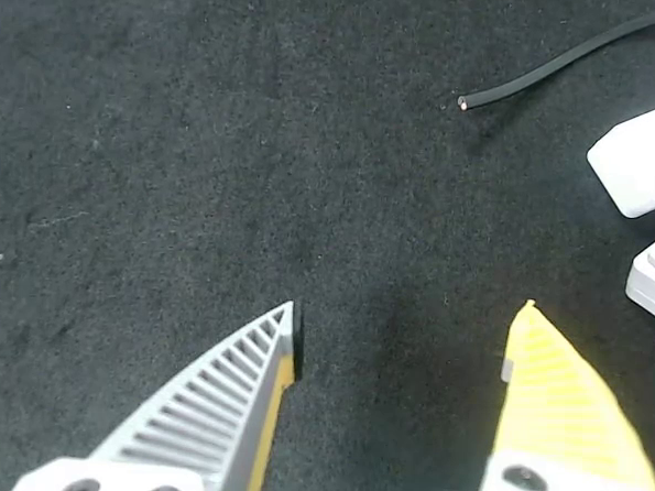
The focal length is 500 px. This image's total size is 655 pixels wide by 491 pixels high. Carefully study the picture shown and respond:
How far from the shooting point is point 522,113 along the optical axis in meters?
0.178

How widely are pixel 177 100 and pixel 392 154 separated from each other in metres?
0.080

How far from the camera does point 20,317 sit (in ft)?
0.539

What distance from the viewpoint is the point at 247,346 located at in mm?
109

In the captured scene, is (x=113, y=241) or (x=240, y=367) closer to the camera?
(x=240, y=367)

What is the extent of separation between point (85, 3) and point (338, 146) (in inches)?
4.51

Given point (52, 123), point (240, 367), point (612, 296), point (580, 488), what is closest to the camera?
point (580, 488)

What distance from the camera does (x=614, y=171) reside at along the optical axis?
0.160m

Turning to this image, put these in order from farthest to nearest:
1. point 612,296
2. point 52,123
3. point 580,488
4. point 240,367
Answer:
1. point 52,123
2. point 612,296
3. point 240,367
4. point 580,488

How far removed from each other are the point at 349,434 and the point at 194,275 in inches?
2.81

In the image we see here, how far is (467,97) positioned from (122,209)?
123 millimetres

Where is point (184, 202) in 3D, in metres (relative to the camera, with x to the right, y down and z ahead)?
(-0.049, -0.015, 0.173)

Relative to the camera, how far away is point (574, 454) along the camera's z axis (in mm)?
81

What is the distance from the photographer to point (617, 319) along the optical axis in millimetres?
159

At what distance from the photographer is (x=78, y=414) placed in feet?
0.512

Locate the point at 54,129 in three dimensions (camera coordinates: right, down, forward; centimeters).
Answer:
(-9.8, -4.2, 18.1)

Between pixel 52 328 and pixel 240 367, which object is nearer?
pixel 240 367

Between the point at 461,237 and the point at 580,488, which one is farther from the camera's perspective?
the point at 461,237

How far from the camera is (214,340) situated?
161mm

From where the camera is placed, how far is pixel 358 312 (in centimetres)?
16.2

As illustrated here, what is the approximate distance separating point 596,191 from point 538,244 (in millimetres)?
29

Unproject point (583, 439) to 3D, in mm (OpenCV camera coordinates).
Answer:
(43, 33, 84)
